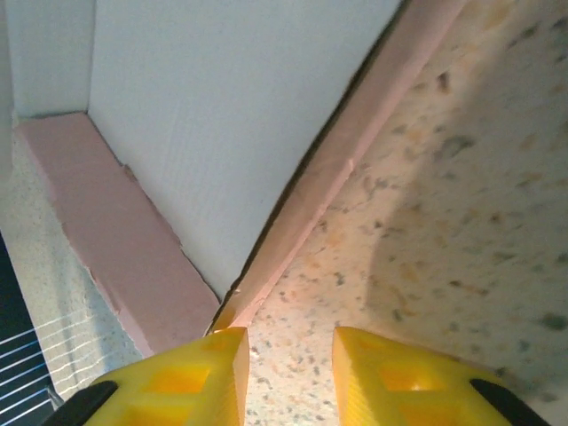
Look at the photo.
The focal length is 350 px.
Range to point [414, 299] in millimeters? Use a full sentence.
In this image, the depth of point [414, 299] is roughly 80 mm.
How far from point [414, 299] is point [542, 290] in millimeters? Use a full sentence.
As the crow flies, point [542, 290] to point [414, 299] is 25 mm.
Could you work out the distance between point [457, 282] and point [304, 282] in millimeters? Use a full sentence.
Point [304, 282] lies at a distance from point [457, 282] of about 43 mm.
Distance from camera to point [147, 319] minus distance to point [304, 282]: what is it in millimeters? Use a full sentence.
Subtracting the depth of point [304, 282] from that of point [147, 319] gives 21 mm.
